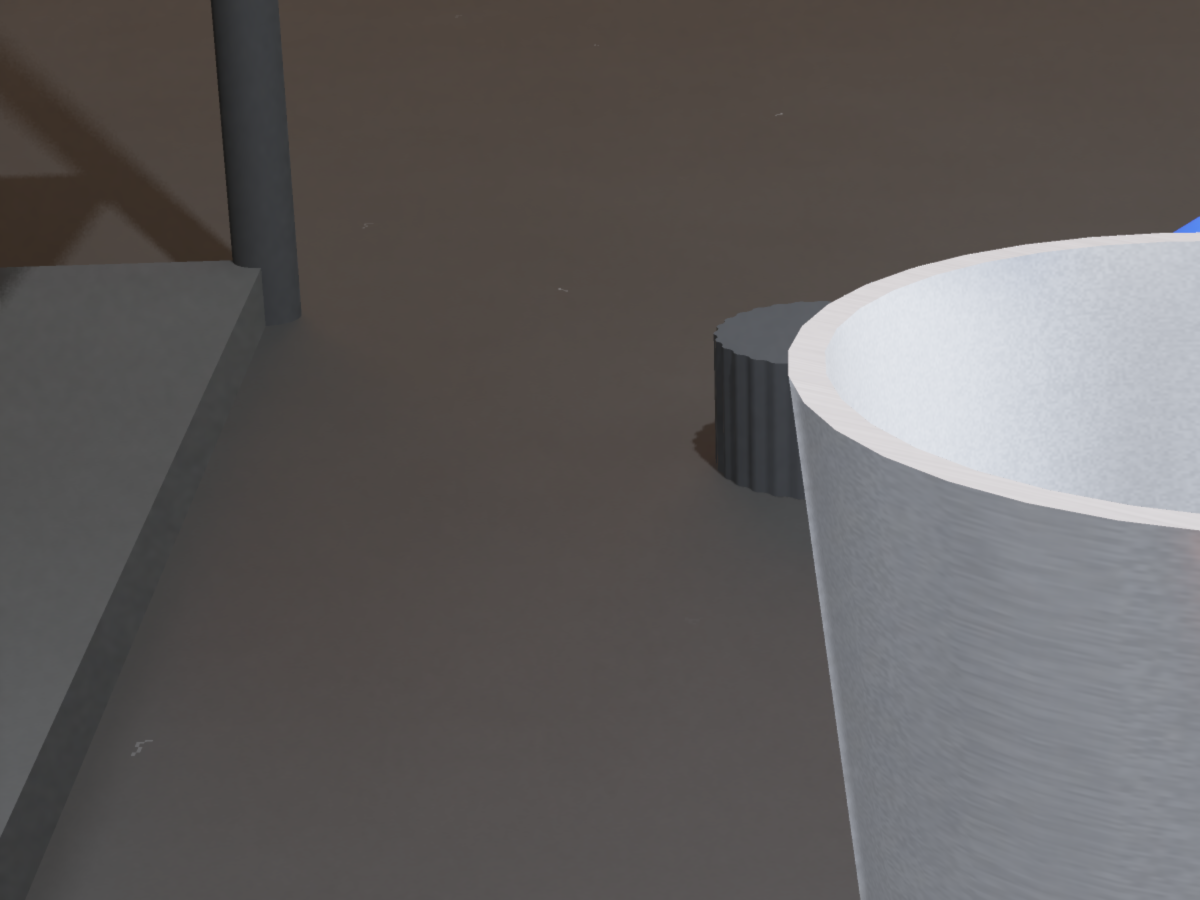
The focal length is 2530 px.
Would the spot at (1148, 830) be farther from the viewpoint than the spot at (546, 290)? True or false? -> false
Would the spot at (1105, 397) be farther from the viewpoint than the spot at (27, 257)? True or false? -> false
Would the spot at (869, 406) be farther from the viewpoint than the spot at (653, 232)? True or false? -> false
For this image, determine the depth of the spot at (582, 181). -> 65 cm
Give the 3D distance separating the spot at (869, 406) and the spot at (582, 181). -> 44 cm
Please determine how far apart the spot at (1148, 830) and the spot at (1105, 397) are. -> 7 cm
